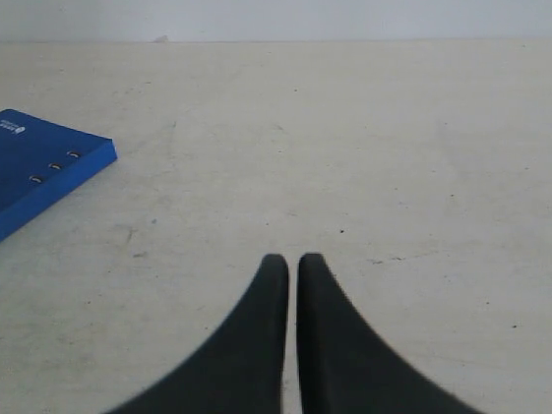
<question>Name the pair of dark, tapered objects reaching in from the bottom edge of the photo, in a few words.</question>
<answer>gripper fingers</answer>
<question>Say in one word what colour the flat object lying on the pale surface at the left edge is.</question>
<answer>Blue</answer>
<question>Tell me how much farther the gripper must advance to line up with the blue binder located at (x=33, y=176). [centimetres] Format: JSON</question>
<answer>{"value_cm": 25.9}</answer>
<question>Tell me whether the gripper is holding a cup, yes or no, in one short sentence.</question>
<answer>No, the gripper isn't holding a cup.</answer>
